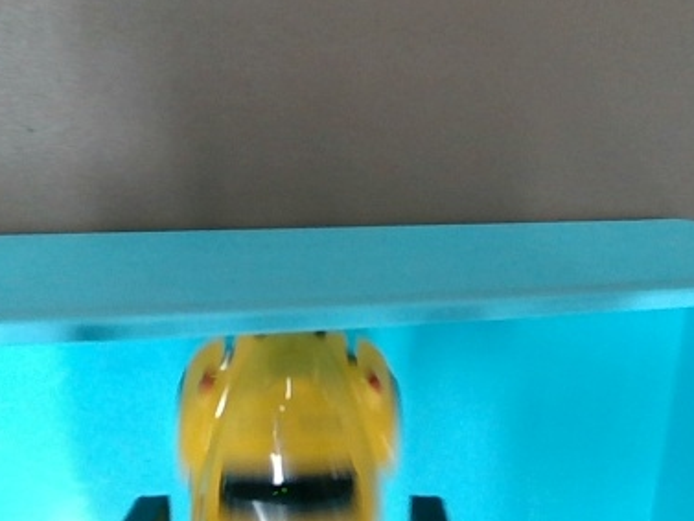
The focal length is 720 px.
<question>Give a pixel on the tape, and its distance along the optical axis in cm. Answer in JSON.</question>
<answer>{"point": null, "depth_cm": null}</answer>
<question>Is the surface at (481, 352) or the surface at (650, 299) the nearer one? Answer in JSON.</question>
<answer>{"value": "surface at (650, 299)"}</answer>
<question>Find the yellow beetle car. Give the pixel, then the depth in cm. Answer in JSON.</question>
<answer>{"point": [286, 496], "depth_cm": 14.6}</answer>
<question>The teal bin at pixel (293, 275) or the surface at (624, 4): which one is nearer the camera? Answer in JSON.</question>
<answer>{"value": "teal bin at pixel (293, 275)"}</answer>
